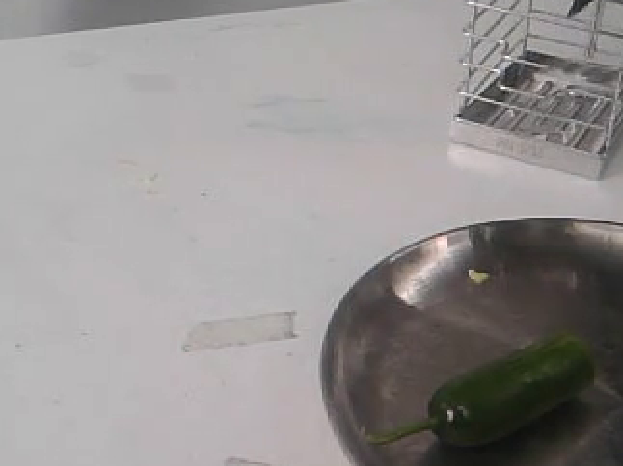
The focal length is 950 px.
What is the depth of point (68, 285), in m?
0.44
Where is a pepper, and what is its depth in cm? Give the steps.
Pixel: (494, 399)
Endpoints: (467, 372), (500, 438)
Apparent span = √((500 − 467)² + (438 − 372)²) = 74 px
Actual span ≈ 2.8 cm
Distance from the camera = focal length × actual span ÷ apparent span = 950 × 2.8 ÷ 74 = 35.9 cm
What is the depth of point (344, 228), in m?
0.50
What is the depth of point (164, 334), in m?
0.41
